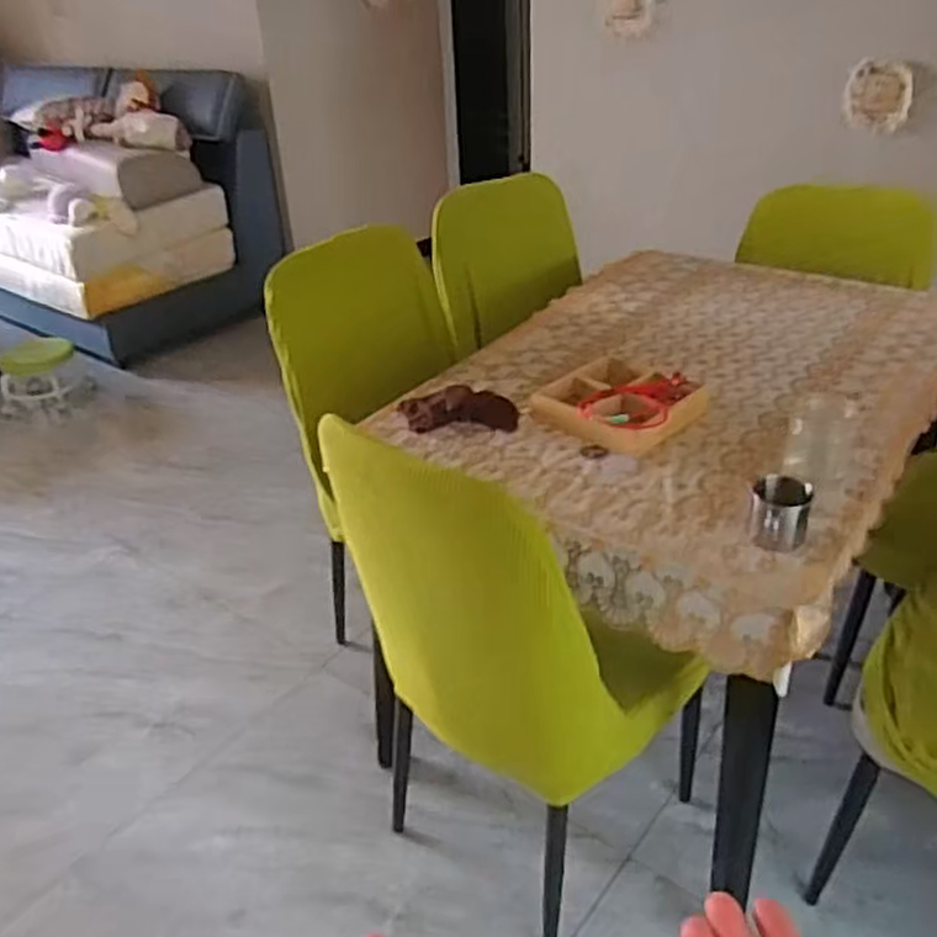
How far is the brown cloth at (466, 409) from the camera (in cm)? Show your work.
Endpoints: (397, 410), (518, 409)
Real span ≈ 20.1 cm
Span in the image = √((518 − 397)² + (410 − 409)²) = 121 px
Focal length ≈ 860 px
Depth = focal length × real span ÷ span in the image = 860 × 20.1 ÷ 121 = 142.9 cm
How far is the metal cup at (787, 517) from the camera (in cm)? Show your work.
Endpoints: (780, 473), (780, 551)
Real span ≈ 9.9 cm
Span in the image = 551 − 473 = 78 px
Depth = focal length × real span ÷ span in the image = 860 × 9.9 ÷ 78 = 109.2 cm
